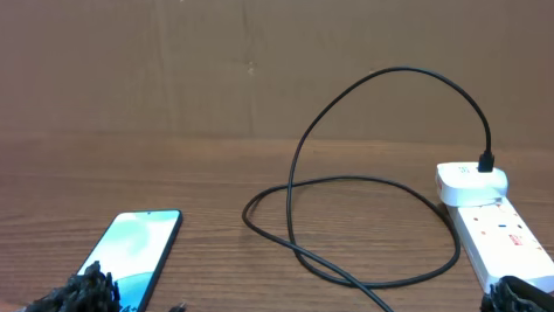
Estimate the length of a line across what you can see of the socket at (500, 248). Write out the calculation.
True size ≈ 6.4 cm
Opposite edges: (471, 261), (532, 235)
Apparent size = √((532 - 471)² + (261 - 235)²) = 66 px
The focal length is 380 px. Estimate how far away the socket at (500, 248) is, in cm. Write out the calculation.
Depth = focal length · true size / apparent size = 380 · 6.4 / 66 = 36.8 cm
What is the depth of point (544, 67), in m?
0.548
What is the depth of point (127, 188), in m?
0.503
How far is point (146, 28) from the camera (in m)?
0.598
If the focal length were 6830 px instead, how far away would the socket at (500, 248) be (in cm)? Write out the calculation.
Depth = focal length · true size / apparent size = 6830 · 6.4 / 66 = 662.3 cm
